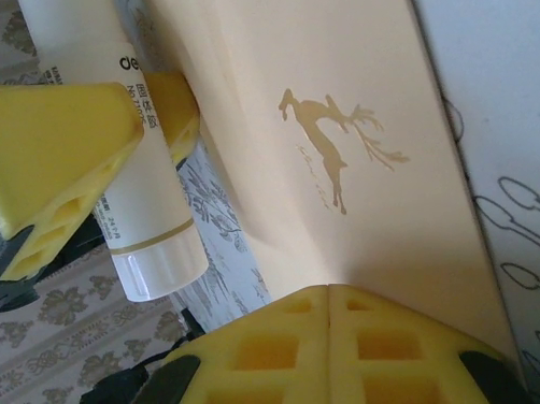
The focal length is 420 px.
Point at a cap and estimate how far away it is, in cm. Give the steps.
Position in the image: (156, 270)
Edges: (154, 244), (172, 291)
Span in the image = √((172 − 154)² + (291 − 244)²) = 50 px
Real span ≈ 1.5 cm
Depth = focal length × real span ÷ span in the image = 420 × 1.5 ÷ 50 = 12.6 cm
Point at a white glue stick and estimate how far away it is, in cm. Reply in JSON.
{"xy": [142, 213], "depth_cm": 11.5}
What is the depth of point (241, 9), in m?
0.08
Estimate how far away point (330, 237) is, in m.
0.10
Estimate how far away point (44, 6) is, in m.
0.11
